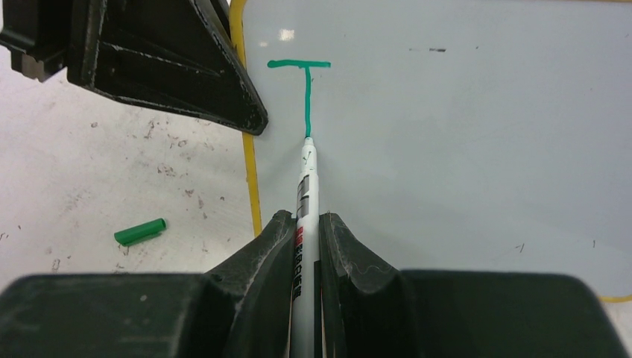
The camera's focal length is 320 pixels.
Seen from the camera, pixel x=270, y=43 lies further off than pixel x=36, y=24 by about 4.0 cm.
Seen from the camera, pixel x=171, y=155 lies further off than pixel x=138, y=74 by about 18.1 cm.
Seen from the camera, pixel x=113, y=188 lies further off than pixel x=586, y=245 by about 8.8 cm.
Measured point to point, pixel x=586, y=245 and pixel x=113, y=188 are 39.4 cm apart.
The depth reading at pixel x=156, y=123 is 34.0 cm.
